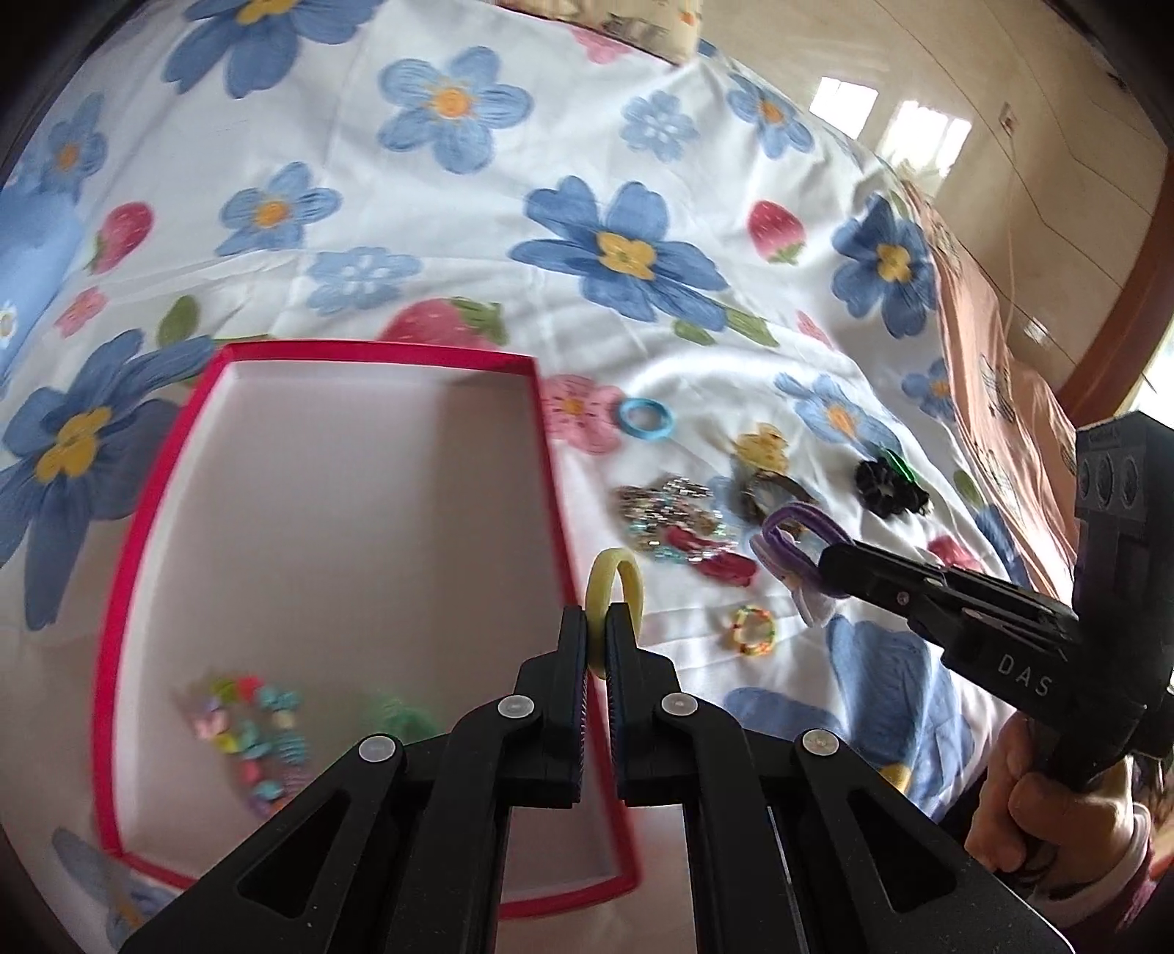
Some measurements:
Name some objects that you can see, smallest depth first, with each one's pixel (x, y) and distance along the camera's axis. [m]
1. colorful bead bracelet: [250, 721]; 0.125 m
2. green hair tie: [392, 716]; 0.152 m
3. blue hair tie: [625, 412]; 0.331 m
4. black hair scrunchie: [885, 492]; 0.361 m

